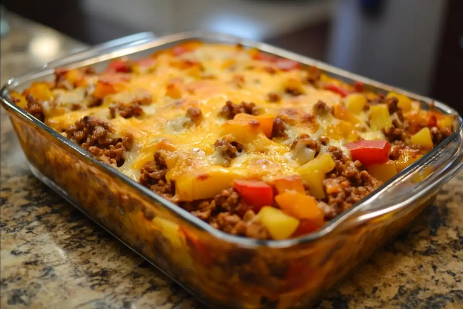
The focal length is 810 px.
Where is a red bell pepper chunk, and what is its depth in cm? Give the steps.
Pixel: (369, 151)
Endpoints: (345, 147), (389, 152)
Size in the image = sqrt((389 - 345)^2 + (152 - 147)^2) = 44 px
Physical size: about 2.2 cm
Depth = focal length * physical size / size in the image = 810 * 2.2 / 44 = 40.5 cm
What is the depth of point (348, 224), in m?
0.35
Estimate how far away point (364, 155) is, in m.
0.41
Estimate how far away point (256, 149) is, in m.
0.40
